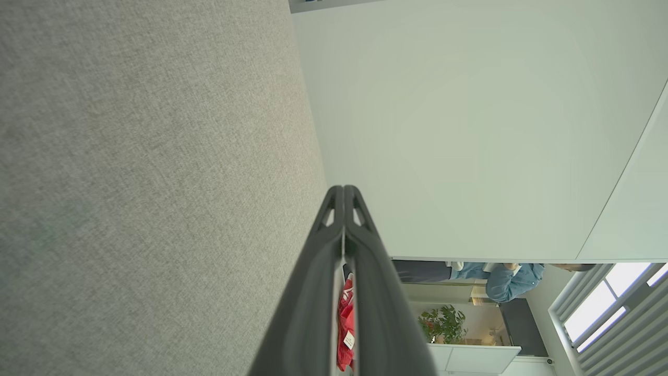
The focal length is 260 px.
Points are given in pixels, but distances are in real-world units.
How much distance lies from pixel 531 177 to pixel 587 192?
17.8 centimetres

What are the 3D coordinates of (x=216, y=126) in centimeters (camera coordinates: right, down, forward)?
(-8.5, -3.8, 17.7)

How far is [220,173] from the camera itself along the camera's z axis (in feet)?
0.592

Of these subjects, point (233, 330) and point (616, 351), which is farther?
point (616, 351)

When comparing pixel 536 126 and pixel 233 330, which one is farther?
pixel 536 126

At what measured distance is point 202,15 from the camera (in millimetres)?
163

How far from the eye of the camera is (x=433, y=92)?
2.257 feet

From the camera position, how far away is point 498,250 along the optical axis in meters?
1.013

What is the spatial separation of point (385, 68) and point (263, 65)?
503 mm

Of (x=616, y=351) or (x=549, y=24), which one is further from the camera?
(x=616, y=351)

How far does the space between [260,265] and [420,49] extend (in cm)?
63.4

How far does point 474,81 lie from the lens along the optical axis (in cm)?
65.8

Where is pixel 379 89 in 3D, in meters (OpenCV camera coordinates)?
(0.116, -0.253, 0.701)

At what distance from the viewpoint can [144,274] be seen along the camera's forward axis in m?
0.132

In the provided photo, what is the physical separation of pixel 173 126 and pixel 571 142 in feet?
3.001

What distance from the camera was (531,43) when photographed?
0.591 m

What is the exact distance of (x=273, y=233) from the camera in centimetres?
25.5
